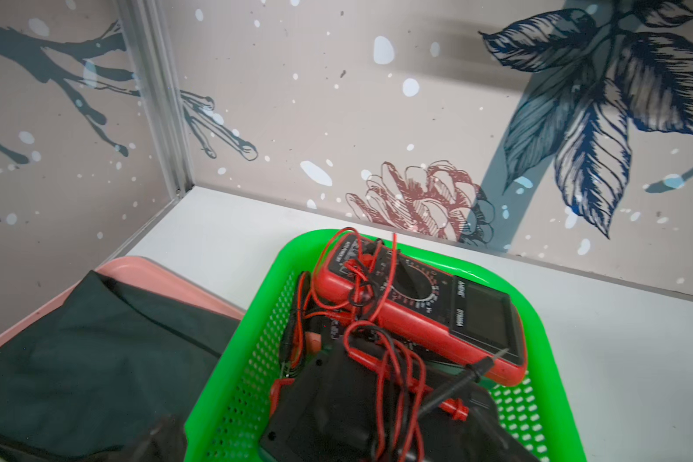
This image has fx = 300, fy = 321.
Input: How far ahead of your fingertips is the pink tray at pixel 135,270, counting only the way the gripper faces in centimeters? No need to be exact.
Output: 28
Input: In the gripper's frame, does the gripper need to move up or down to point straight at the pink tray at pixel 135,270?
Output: down
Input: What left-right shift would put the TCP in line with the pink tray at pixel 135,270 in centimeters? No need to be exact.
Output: 25 to the left
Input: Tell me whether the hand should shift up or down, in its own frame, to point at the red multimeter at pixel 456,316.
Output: down
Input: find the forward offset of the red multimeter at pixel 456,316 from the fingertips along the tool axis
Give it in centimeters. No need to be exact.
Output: 14
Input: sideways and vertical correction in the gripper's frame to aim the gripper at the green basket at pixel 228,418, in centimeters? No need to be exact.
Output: 7 to the left, then 11 down
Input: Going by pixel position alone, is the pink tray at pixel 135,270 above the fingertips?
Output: yes
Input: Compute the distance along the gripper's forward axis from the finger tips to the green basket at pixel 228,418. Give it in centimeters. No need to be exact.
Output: 8
